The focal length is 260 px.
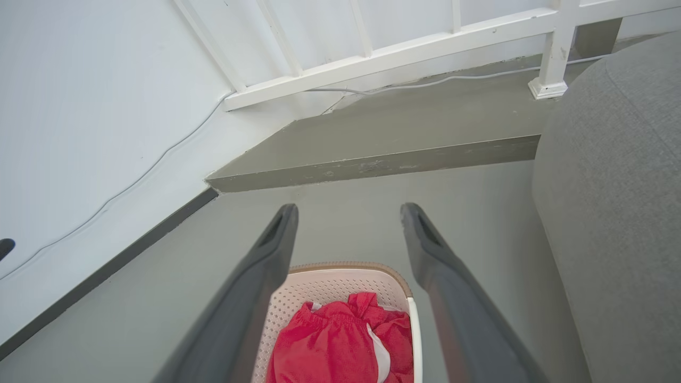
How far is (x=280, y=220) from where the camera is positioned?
0.095m

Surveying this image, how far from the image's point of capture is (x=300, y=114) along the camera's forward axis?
3.031 ft

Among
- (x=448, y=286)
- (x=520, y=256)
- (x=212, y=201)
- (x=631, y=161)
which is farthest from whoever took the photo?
(x=212, y=201)

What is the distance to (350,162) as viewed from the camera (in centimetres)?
68.6

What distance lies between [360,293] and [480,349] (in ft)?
1.377

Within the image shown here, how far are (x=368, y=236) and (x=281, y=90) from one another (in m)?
0.454

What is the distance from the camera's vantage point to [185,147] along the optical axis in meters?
0.784

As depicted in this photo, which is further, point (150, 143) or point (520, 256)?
point (150, 143)

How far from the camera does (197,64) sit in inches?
27.20

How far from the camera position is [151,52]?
627 mm

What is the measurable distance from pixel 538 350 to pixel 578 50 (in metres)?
0.708

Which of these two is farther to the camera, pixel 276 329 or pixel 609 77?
pixel 276 329

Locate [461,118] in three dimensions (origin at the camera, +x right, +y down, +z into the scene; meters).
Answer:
(0.290, -0.171, 0.633)

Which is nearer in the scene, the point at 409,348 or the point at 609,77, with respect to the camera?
the point at 609,77

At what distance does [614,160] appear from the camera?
0.746 feet

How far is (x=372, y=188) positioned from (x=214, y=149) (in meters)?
0.527

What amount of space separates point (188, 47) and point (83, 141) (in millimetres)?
364

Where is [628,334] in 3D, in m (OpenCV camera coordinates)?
(0.235, 0.120, 0.199)

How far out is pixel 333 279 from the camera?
44.6 centimetres

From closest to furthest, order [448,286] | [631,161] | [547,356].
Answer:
[448,286]
[631,161]
[547,356]

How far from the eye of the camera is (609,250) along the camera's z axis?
0.225 metres

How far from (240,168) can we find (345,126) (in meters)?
0.362

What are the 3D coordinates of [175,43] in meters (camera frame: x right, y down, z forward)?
(-0.424, -0.370, 0.642)
